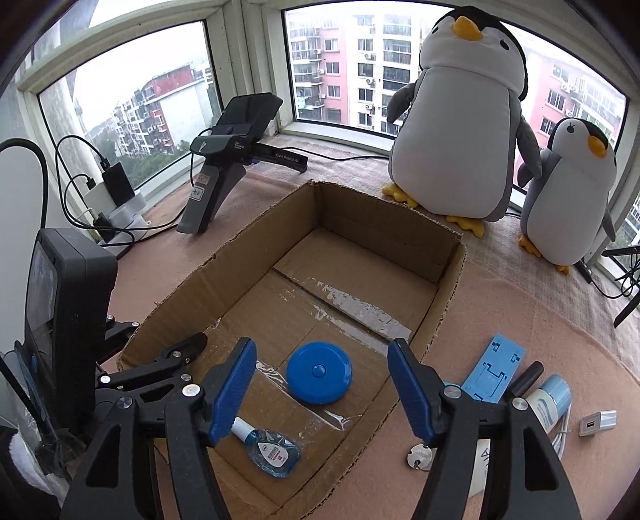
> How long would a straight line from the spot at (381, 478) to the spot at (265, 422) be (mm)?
99
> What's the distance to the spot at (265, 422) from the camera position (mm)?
161
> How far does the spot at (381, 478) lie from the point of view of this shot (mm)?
135
